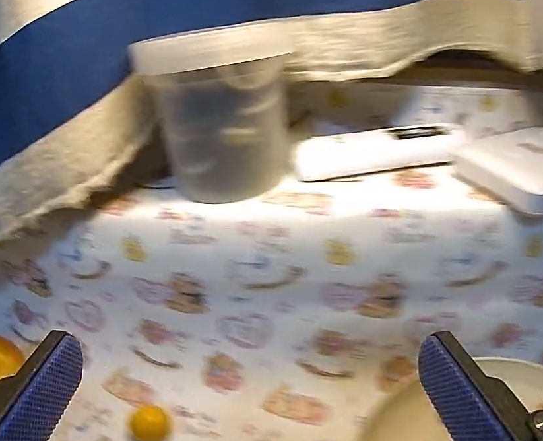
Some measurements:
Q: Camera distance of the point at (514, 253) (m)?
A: roughly 0.226 meters
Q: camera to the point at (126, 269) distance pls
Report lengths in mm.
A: roughly 263 millimeters
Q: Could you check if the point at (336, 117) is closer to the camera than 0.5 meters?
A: yep
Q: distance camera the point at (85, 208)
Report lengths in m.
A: roughly 0.257 meters
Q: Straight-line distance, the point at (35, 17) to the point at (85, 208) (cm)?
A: roughly 13.3 centimeters
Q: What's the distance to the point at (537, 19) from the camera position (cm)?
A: roughly 19.5 centimeters
